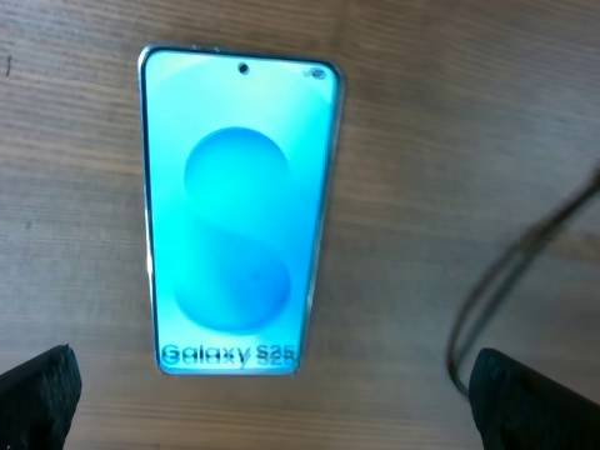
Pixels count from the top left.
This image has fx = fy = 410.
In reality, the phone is 2.8 in wide.
